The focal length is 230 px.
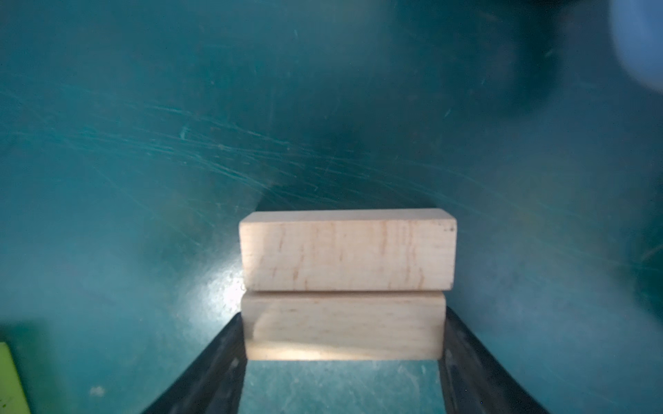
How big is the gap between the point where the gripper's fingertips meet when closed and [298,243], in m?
0.038

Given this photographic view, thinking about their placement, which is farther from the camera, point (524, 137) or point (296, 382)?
point (296, 382)

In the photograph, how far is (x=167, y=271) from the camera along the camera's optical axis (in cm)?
10.1

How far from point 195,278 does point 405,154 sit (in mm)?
102

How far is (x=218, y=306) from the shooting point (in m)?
0.103

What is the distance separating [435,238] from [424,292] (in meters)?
0.020

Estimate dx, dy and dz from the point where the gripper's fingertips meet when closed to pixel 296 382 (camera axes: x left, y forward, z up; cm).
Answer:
(1.6, 1.4, -3.4)

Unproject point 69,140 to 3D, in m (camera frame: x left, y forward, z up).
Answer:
(0.106, 0.093, 0.018)

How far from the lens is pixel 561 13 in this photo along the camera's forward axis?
7.9cm

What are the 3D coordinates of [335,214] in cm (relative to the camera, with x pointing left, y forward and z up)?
(-0.1, 8.6, -0.9)

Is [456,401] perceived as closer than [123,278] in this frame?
Yes

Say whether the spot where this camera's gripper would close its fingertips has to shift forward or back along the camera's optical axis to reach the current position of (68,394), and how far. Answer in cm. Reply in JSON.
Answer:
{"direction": "forward", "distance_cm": 2.0}

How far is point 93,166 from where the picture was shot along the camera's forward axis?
95 millimetres

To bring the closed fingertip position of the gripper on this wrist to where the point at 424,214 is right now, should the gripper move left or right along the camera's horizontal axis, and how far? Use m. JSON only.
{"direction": "right", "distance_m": 0.034}

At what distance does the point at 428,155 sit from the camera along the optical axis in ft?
0.292

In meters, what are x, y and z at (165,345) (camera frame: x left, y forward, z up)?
(0.078, 0.108, -0.068)

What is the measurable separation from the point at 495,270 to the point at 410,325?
0.044 meters

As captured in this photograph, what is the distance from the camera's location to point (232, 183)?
94mm

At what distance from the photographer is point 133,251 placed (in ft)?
0.329

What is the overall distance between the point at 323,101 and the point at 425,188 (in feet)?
0.164

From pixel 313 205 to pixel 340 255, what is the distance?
0.023m

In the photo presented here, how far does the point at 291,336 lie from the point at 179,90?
9.5 cm

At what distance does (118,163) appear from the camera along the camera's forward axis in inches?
3.70

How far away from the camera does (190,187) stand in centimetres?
9.5
